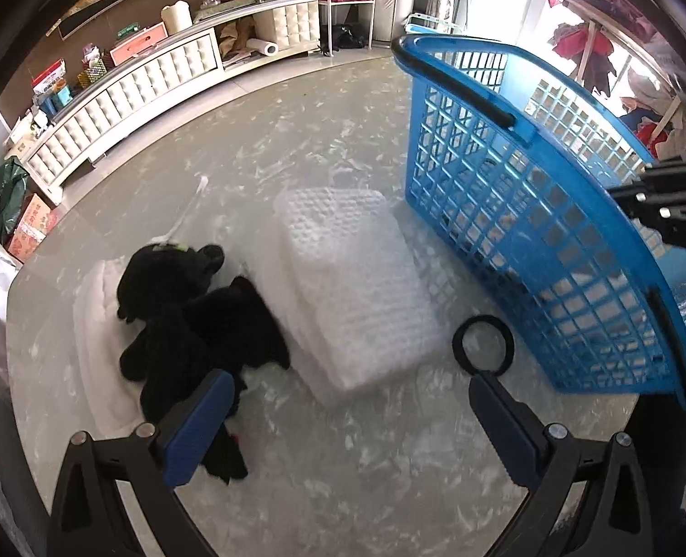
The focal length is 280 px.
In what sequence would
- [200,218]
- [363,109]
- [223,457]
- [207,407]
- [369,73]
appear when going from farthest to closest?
[369,73] → [363,109] → [200,218] → [223,457] → [207,407]

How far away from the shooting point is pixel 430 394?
16.6cm

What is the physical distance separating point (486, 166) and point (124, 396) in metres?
0.27

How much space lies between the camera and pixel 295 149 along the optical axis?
259 millimetres

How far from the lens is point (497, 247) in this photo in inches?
5.91

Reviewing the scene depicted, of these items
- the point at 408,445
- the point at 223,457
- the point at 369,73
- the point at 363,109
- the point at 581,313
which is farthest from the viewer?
the point at 369,73

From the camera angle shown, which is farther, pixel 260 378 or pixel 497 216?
pixel 260 378

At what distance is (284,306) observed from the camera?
148 mm

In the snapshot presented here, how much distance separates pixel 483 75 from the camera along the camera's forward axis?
0.16m

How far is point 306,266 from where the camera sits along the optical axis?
0.15 m

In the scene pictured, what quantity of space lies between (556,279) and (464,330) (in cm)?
7.7

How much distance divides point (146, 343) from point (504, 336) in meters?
0.24

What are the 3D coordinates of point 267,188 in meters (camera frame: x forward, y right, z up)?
(0.236, -0.068, 0.082)

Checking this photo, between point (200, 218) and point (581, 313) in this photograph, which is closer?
point (581, 313)

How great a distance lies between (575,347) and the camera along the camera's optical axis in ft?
0.40

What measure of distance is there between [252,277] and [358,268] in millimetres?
63

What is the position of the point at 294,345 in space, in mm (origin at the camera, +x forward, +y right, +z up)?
(155, -28, -38)

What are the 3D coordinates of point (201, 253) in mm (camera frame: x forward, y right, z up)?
(178, -99, 18)

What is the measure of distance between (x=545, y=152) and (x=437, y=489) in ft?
0.65

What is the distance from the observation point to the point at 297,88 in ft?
1.04

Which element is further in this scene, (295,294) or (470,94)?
(295,294)

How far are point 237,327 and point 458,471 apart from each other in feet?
0.56

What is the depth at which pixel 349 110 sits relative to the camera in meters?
0.29
